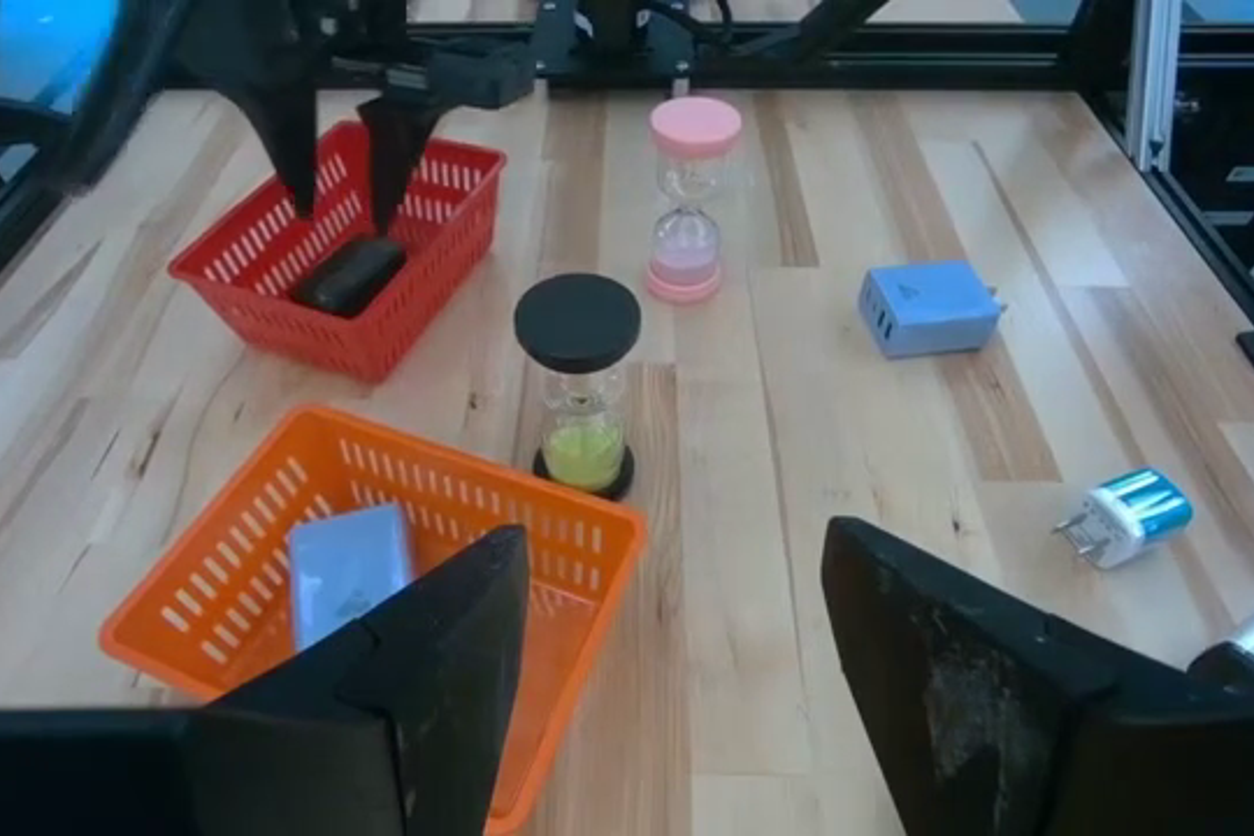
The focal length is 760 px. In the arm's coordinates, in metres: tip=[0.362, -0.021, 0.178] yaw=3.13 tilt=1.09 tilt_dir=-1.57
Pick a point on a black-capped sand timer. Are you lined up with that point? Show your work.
Black-capped sand timer: pixel (577, 382)
Where the gripper would land if it went straight down: below the image
Offset right in the image: about -0.029 m
Offset up in the image: about 0.150 m
Image right, in the arm's axes = (cos(yaw), sin(yaw)) = (cos(3.13), sin(3.13)) = (-1.000, 0.012)
Image up, in the arm's axes = (-sin(yaw), cos(yaw)) = (-0.012, -1.000)
Move = offset right * image right + offset up * image up = -0.029 * (-1.000, 0.012) + 0.150 * (-0.012, -1.000) = (0.027, -0.150) m
Goal = tip + move = (0.362, -0.021) + (0.027, -0.150) = (0.389, -0.171) m
Length of the move = sqrt(0.027^2 + (-0.150)^2) = 0.152 m
Lined up (within 0.02 m)? 0.152 >= 0.02, so no
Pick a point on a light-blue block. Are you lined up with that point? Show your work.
Light-blue block: pixel (349, 565)
Where the gripper would land if it went straight down: below the image
Offset right in the image: about -0.117 m
Offset up in the image: about 0.096 m
Image right, in the arm's axes = (cos(yaw), sin(yaw)) = (cos(3.13), sin(3.13)) = (-1.000, 0.012)
Image up, in the arm's axes = (-sin(yaw), cos(yaw)) = (-0.012, -1.000)
Move = offset right * image right + offset up * image up = -0.117 * (-1.000, 0.012) + 0.096 * (-0.012, -1.000) = (0.116, -0.097) m
Goal = tip + move = (0.362, -0.021) + (0.116, -0.097) = (0.478, -0.118) m
Length of the move = sqrt(0.116^2 + (-0.097)^2) = 0.151 m
Lined up (within 0.02 m)? 0.151 >= 0.02, so no
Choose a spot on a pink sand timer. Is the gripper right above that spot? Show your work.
Pink sand timer: pixel (688, 198)
Where the gripper would land if it went straight down: below the image
Offset right in the image: about 0.024 m
Offset up in the image: about 0.289 m
Image right, in the arm's axes = (cos(yaw), sin(yaw)) = (cos(3.13), sin(3.13)) = (-1.000, 0.012)
Image up, in the arm's axes = (-sin(yaw), cos(yaw)) = (-0.012, -1.000)
Move = offset right * image right + offset up * image up = 0.024 * (-1.000, 0.012) + 0.289 * (-0.012, -1.000) = (-0.027, -0.289) m
Goal = tip + move = (0.362, -0.021) + (-0.027, -0.289) = (0.335, -0.310) m
Length of the move = sqrt((-0.027)^2 + (-0.289)^2) = 0.290 m
Lined up (within 0.02 m)? 0.290 >= 0.02, so no
